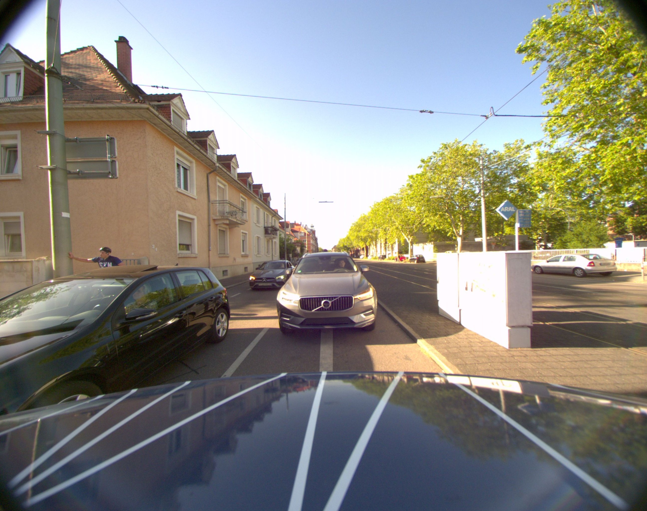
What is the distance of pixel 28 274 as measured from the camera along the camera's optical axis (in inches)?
227

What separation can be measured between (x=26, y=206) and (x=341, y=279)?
13372 millimetres

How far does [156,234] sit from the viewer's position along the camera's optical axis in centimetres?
975

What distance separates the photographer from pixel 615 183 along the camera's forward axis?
13437mm

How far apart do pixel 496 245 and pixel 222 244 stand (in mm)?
46458

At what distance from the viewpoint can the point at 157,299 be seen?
3.04 m

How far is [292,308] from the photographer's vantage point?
3.91 metres

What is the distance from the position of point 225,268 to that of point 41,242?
8.32 meters

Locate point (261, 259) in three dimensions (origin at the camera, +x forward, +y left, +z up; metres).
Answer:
(25.24, 7.01, -0.17)

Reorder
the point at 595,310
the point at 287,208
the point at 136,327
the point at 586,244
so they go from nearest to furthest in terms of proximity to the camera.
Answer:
the point at 136,327
the point at 595,310
the point at 586,244
the point at 287,208

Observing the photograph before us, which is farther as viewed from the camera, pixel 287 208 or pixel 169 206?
pixel 287 208

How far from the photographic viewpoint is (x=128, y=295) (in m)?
2.62

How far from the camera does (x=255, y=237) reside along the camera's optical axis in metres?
23.2

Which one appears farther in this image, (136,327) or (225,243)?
(225,243)

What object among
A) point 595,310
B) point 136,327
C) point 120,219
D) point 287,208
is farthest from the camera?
point 287,208

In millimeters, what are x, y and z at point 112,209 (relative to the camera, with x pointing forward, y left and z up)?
(9209, 8613, 1976)

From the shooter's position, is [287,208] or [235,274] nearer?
[235,274]

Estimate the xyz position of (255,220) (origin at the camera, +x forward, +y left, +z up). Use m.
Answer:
(23.17, 7.08, 3.86)

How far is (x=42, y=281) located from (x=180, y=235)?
609 centimetres

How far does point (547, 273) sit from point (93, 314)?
22.7m

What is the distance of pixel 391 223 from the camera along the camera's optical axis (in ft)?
152

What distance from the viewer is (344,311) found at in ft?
12.5

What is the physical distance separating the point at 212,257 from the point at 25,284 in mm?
8704
